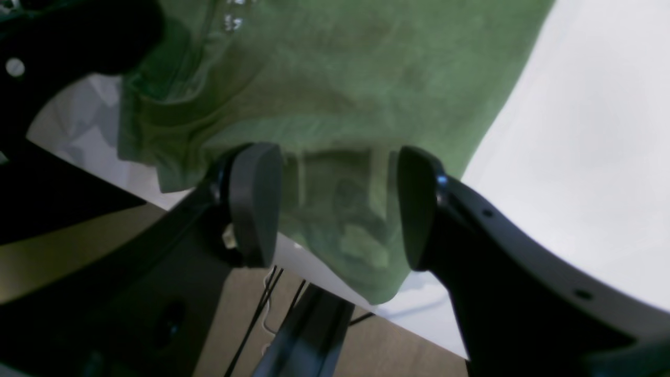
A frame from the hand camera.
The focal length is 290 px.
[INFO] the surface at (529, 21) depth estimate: 14.8 cm
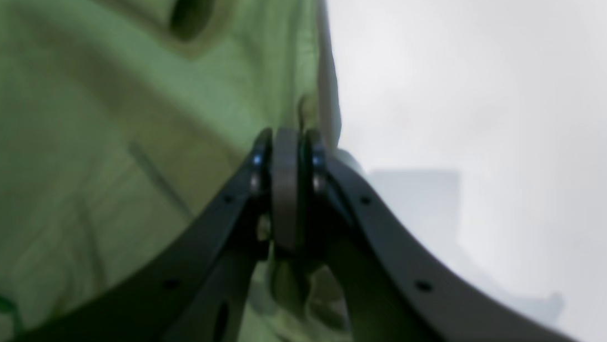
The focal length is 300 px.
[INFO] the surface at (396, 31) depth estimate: 14.9 cm
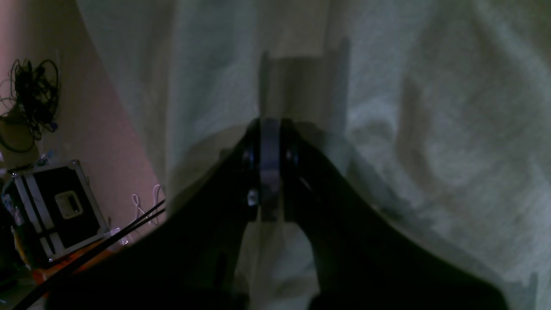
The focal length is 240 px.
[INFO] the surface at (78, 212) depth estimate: 138.9 cm
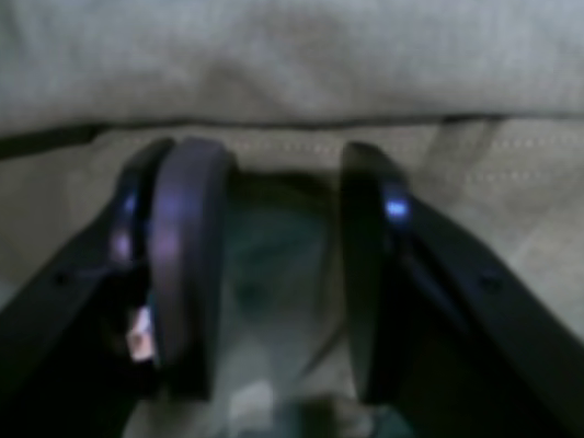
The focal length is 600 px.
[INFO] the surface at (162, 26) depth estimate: 11.0 cm
